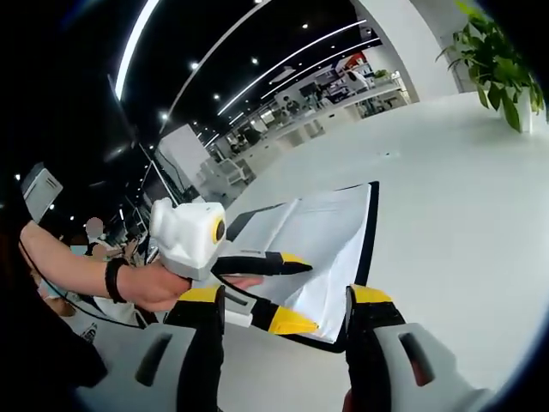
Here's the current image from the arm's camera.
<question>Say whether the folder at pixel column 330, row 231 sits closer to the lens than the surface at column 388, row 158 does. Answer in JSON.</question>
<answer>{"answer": true}</answer>
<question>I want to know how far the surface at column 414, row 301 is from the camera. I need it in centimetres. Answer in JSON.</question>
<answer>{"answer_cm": 13.2}</answer>
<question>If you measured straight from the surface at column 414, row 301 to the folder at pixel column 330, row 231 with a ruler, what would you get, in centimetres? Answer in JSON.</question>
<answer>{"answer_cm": 18.3}</answer>
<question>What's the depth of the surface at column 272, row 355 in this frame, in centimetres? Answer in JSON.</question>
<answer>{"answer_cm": 17.1}</answer>
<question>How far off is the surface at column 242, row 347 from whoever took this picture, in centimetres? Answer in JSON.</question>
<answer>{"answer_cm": 20.0}</answer>
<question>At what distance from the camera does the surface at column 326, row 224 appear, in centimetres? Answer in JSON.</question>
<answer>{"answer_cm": 31.9}</answer>
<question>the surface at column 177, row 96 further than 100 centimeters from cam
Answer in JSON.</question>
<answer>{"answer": true}</answer>
